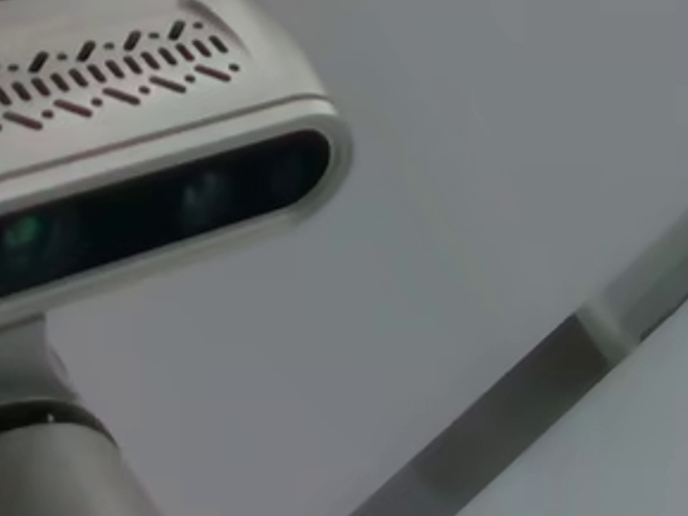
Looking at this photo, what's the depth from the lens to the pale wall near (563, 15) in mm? Estimated at 737 mm.
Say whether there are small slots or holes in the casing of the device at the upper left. Yes, there are
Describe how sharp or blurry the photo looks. Soft and somewhat blurry
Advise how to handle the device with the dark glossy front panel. Hold its casing; avoid touching the glossy front
